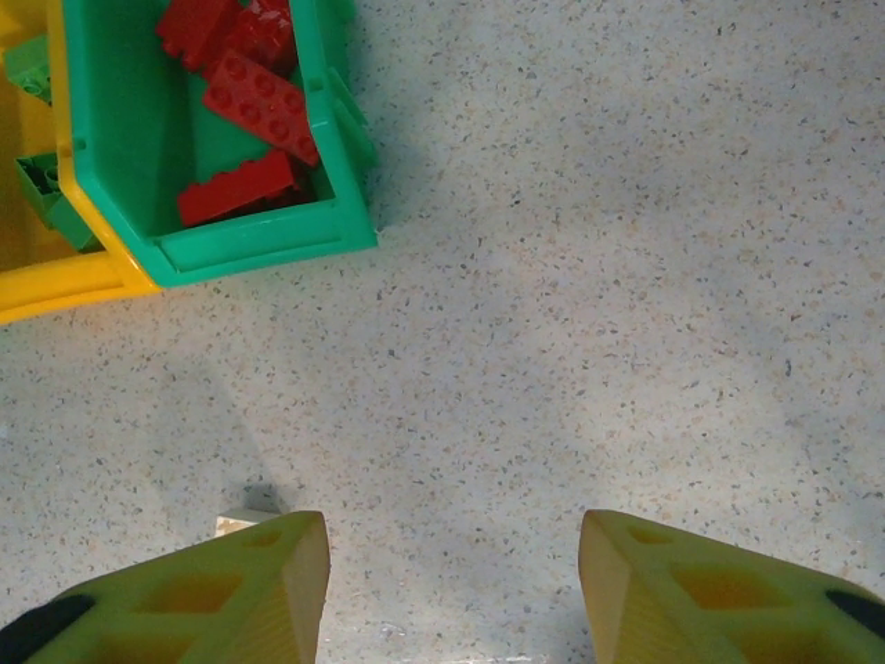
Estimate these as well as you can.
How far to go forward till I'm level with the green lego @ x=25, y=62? Approx. 27.8 centimeters.
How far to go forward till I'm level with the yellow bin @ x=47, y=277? Approx. 19.7 centimeters.
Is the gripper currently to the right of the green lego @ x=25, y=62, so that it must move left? Yes
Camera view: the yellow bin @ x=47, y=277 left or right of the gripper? The yellow bin @ x=47, y=277? left.
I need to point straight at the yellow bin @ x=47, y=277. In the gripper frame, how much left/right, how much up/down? The gripper should go 21.1 centimeters to the left and 2.4 centimeters down.
